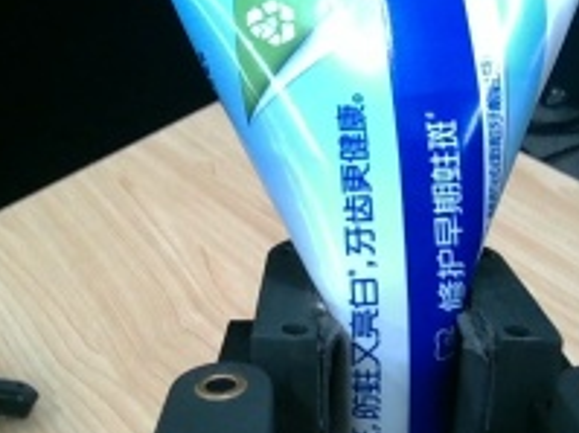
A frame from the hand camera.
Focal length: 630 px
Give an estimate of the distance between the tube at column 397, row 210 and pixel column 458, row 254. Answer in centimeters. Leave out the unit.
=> 1.0
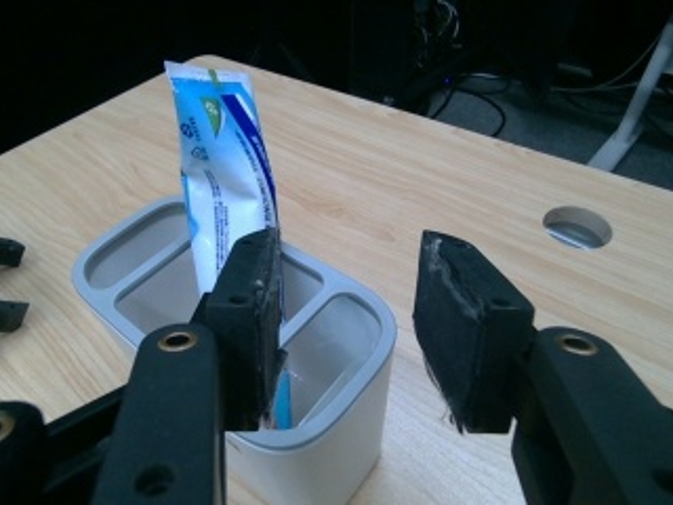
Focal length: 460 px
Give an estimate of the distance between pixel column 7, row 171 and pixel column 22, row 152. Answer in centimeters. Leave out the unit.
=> 3.5
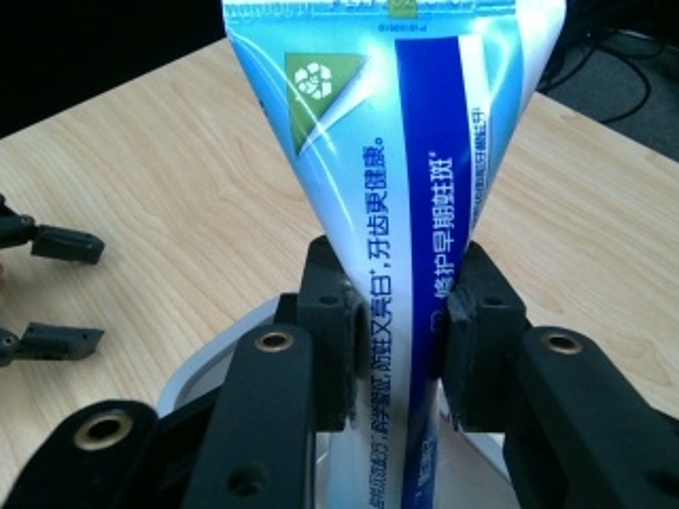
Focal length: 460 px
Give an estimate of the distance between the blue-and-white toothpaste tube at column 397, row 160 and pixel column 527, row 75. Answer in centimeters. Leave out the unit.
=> 2.7
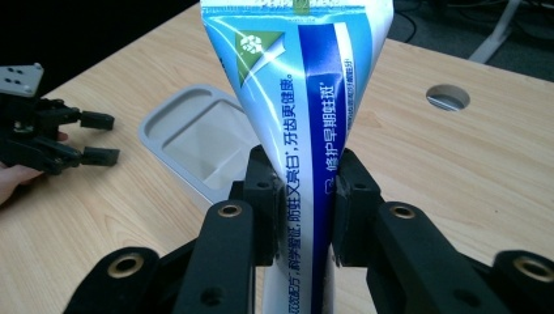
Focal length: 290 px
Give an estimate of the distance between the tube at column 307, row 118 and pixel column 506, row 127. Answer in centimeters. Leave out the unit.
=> 34.2
